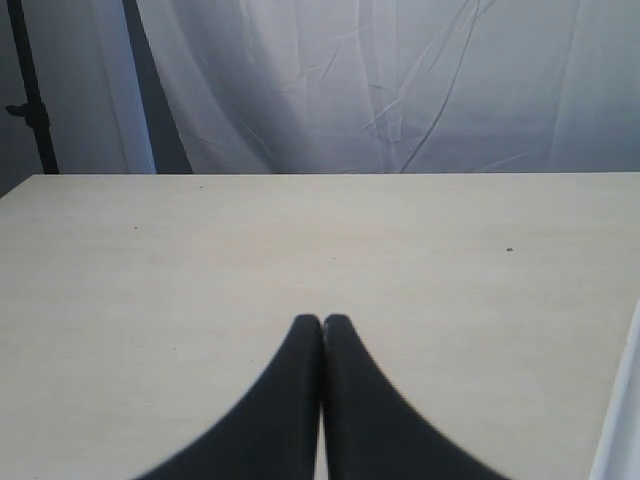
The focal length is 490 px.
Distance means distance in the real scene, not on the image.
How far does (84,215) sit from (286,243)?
0.25 meters

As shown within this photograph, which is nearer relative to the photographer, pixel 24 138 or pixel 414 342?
pixel 414 342

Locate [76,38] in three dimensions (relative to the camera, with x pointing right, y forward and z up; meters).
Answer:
(-0.449, 0.923, 0.333)

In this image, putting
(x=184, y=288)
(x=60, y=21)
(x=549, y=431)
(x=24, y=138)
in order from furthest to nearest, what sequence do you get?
(x=24, y=138), (x=60, y=21), (x=184, y=288), (x=549, y=431)

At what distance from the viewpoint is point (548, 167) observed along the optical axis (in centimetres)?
75.8

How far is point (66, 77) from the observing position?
3.147 feet

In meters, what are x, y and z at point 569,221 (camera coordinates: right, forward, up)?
(0.276, 0.547, -0.004)

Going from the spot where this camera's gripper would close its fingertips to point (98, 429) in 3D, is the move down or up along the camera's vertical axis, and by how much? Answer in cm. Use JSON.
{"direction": "down", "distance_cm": 10.6}

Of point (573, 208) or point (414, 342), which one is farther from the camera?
point (573, 208)

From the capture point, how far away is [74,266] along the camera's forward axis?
49.0 cm

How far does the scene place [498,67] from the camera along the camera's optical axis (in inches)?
27.63

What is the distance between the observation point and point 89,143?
1020 mm

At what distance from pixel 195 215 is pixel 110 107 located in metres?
0.53

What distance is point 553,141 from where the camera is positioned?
0.74 m

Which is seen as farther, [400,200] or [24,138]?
[24,138]

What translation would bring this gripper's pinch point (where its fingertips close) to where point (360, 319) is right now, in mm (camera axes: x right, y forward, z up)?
(34, 294, -54)

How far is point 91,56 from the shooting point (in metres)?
0.94

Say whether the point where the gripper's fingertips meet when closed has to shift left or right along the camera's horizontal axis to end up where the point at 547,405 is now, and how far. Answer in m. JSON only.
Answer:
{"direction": "right", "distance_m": 0.153}

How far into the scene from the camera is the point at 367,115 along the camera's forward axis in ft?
2.52

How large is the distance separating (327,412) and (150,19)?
83.2 centimetres

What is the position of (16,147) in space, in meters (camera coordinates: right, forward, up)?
(-0.646, 1.064, 0.151)

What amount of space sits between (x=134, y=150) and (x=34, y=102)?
29.8 centimetres

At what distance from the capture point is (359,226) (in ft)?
1.80

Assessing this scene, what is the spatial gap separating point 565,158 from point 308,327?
752 mm

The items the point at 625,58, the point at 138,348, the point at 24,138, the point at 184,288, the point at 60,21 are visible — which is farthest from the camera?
the point at 24,138

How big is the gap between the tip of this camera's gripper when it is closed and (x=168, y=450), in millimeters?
241

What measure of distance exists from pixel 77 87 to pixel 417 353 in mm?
880
